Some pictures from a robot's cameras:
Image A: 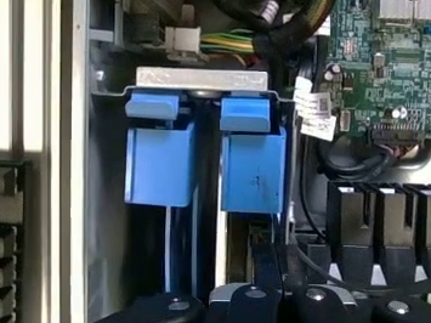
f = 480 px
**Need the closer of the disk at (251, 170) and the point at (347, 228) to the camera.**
The disk at (251, 170) is nearer.

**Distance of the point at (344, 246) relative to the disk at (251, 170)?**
My estimate is 0.092 meters.

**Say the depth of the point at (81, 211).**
Depth: 0.159 meters.

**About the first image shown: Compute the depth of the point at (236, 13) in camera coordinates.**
Looks like 0.264 meters.

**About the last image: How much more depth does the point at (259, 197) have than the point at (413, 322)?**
The point at (259, 197) sits 0.064 meters further back.

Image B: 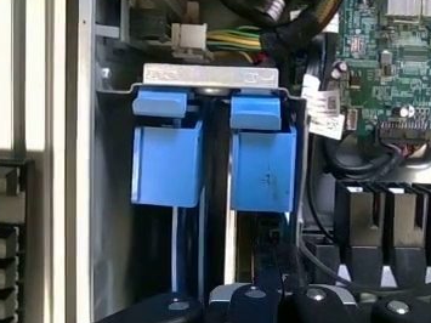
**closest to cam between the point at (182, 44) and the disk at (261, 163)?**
The disk at (261, 163) is closer to the camera.

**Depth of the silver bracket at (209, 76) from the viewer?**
0.156 meters or so.

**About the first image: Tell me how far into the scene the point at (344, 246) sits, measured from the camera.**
Somewhere near 0.231 meters.

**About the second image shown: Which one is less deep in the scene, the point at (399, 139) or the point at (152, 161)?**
The point at (152, 161) is nearer the lens.

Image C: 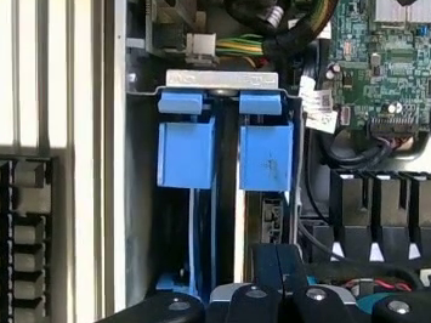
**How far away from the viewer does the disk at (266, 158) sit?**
It's about 0.191 meters away.

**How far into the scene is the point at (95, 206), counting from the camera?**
It's 0.357 meters away.

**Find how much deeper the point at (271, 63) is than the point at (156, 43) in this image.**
About 0.073 meters.

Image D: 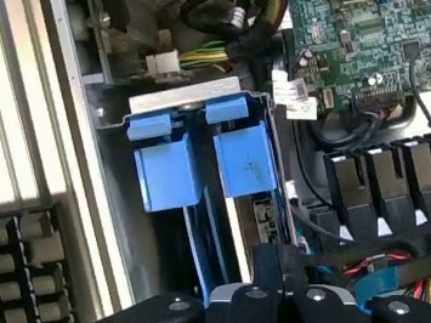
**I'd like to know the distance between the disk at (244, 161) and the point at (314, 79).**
The distance is about 0.153 meters.

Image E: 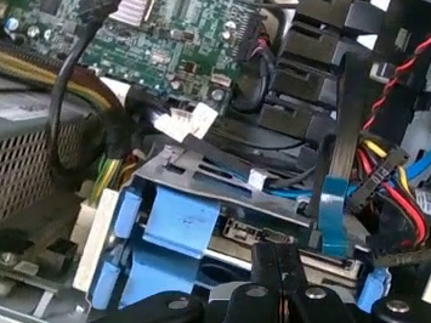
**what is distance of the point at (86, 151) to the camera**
Depth: 0.319 meters.

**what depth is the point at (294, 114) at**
Roughly 0.251 meters.

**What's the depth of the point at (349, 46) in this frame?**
Estimated at 0.241 meters.

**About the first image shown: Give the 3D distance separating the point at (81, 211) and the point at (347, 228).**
Straight line: 0.130 meters.

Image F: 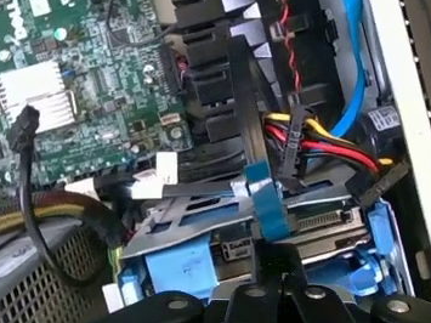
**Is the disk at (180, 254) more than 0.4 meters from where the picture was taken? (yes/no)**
no

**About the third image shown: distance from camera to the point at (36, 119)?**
Maybe 0.355 meters.

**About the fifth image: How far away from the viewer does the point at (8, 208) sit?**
It's 0.243 meters away.

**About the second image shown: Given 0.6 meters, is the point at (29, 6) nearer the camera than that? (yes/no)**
yes

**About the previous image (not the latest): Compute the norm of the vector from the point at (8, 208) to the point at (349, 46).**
About 0.191 meters.

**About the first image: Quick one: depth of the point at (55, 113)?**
Close to 0.323 meters.

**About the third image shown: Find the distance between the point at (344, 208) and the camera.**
Estimated at 0.257 meters.

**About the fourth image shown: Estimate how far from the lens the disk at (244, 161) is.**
About 0.192 meters from the camera.

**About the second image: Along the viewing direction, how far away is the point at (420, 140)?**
It's roughly 0.291 meters from the lens.

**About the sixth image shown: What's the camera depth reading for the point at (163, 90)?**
About 0.330 meters from the camera.

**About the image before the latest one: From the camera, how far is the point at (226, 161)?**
About 0.259 meters.

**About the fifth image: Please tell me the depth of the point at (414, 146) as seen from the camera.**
The depth is 0.238 meters.

